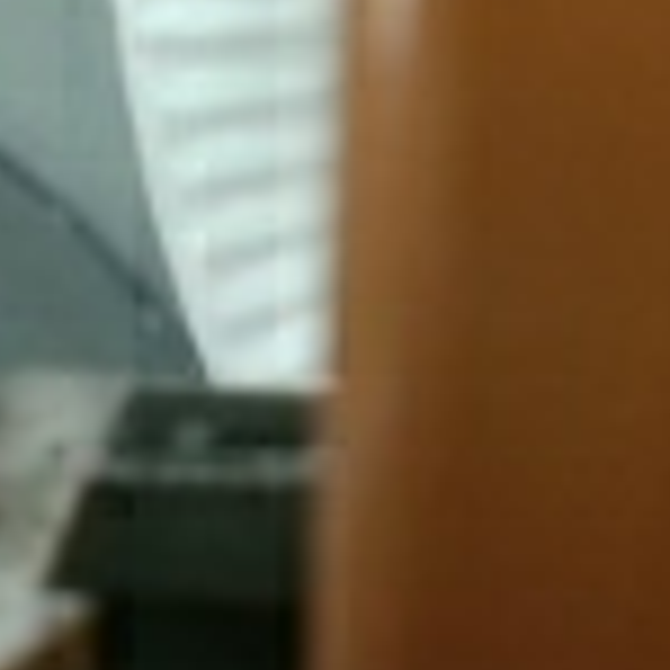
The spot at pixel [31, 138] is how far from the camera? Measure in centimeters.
23.4 cm.
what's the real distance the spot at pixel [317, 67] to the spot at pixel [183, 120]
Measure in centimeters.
2.0 cm.
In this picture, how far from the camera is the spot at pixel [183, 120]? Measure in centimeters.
17.3 cm.
